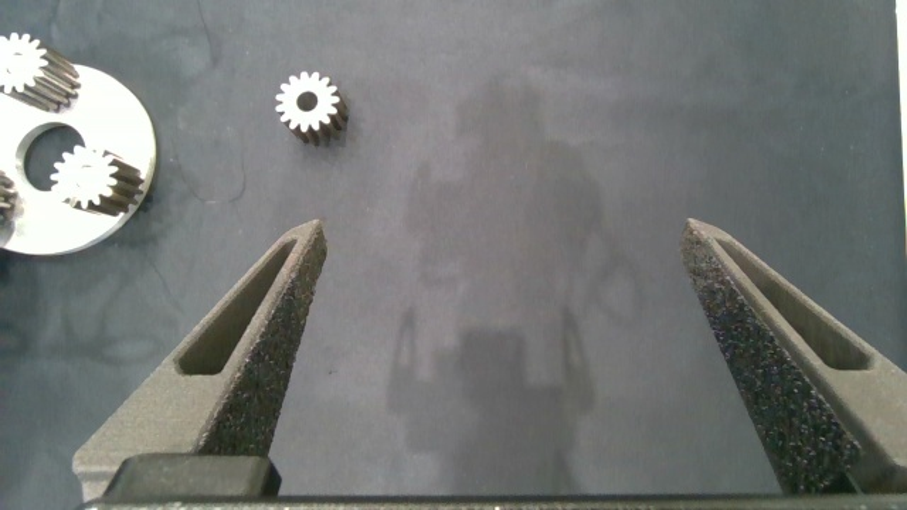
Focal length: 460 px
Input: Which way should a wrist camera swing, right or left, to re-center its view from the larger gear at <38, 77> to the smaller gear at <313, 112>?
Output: right
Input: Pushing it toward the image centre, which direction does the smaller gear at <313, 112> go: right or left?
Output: right
